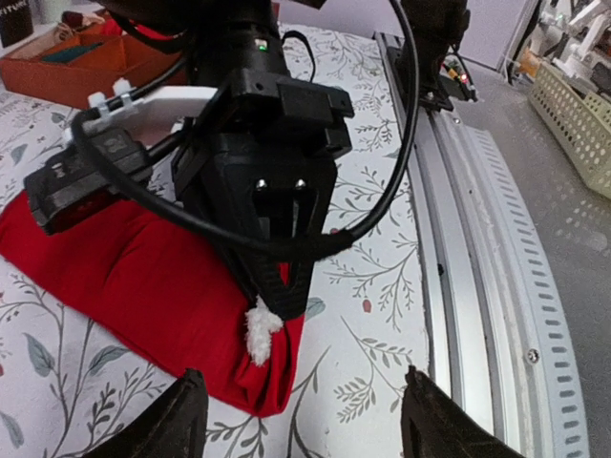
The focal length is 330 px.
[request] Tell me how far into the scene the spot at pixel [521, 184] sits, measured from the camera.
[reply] The estimated depth of the spot at pixel [521, 184] from the camera is 29.0 centimetres.
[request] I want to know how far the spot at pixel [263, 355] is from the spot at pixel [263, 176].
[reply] The straight-line distance between the spot at pixel [263, 355] and the spot at pixel [263, 176] is 7.8 centimetres.
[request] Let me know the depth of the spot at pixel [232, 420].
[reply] The picture puts the spot at pixel [232, 420] at a depth of 13.1 centimetres.
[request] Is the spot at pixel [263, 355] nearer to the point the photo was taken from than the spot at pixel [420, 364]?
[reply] Yes
